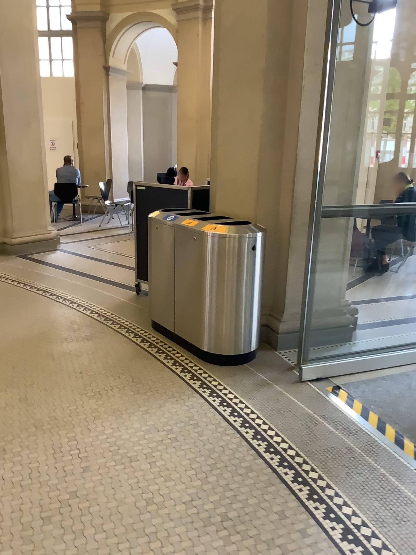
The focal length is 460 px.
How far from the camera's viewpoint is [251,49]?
11.1 feet

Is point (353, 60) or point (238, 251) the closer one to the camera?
point (238, 251)

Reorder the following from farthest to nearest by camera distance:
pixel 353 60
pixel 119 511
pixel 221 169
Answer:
pixel 221 169, pixel 353 60, pixel 119 511

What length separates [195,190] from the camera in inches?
164

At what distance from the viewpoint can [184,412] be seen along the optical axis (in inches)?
109

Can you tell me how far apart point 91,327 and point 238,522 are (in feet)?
7.97

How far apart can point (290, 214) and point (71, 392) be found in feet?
6.59

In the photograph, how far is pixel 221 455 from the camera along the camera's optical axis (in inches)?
93.4

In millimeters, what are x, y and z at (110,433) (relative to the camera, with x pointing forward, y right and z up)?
(2533, -540, -865)

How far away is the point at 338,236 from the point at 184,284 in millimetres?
1342

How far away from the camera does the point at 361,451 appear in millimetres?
2439

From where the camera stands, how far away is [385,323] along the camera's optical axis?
427 centimetres

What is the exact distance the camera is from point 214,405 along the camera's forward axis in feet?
9.30

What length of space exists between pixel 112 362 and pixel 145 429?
0.90 m

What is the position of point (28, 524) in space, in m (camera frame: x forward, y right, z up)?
(1.92, -0.75, -1.03)

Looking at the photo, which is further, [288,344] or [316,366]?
[288,344]

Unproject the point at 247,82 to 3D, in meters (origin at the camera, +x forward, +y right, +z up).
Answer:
(3.48, 0.29, 1.46)

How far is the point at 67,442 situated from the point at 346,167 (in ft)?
8.98

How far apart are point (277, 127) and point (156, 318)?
184 centimetres

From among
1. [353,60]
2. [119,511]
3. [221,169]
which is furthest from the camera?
[221,169]

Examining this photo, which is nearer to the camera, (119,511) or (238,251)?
(119,511)

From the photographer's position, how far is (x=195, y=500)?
2061 mm

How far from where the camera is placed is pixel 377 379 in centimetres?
321
